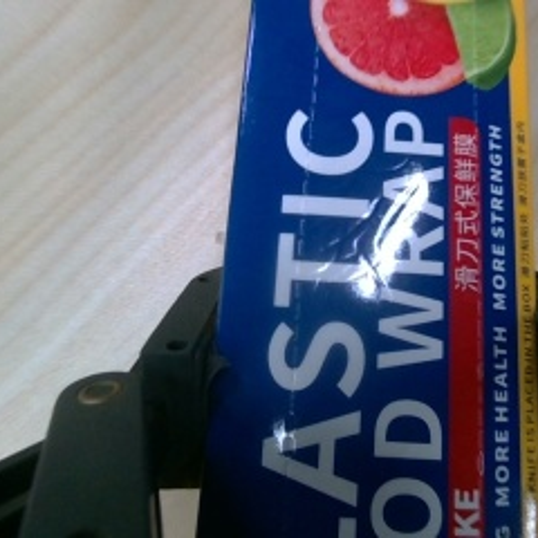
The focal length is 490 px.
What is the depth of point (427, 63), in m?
0.096
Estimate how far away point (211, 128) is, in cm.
13.8
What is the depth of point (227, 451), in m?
0.077
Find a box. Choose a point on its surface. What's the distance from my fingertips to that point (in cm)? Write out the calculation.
Where the fingertips would meet: at (360, 301), depth ≈ 11.4 cm
Box: at (375, 427), depth ≈ 7.8 cm
Ahead = object depth - fingertip depth = 7.8 - 11.4 = -3.6 cm
Right of the fingertips ≈ 0.0 cm
Down from the fingertips ≈ 1.8 cm
Distance = √(ahead² + right² + down²) = √((-3.6)² + 0.0² + 1.8²) = 4.0 cm
